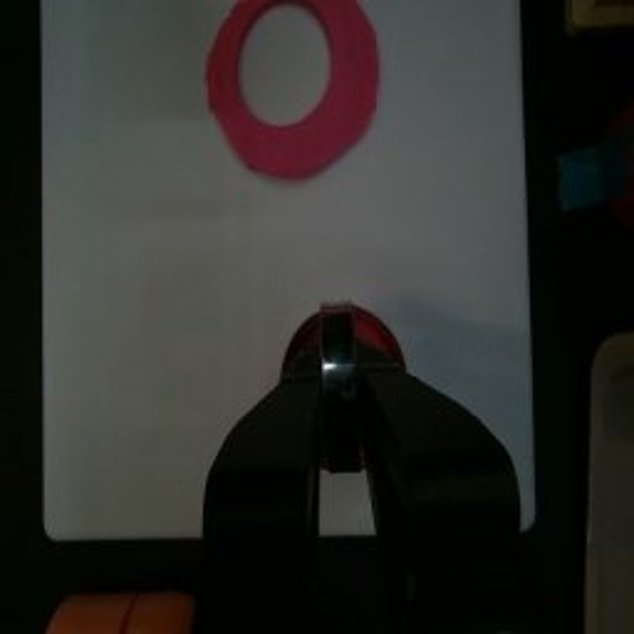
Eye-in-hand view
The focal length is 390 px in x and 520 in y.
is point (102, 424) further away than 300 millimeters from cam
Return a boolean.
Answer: False
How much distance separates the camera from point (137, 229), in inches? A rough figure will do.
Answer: 8 inches.
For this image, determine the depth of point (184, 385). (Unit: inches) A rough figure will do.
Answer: 8 inches.
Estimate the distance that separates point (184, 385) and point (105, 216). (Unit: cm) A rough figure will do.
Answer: 8 centimeters.
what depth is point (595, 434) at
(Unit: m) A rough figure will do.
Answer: 0.19 meters.
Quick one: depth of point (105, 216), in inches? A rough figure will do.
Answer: 8 inches.
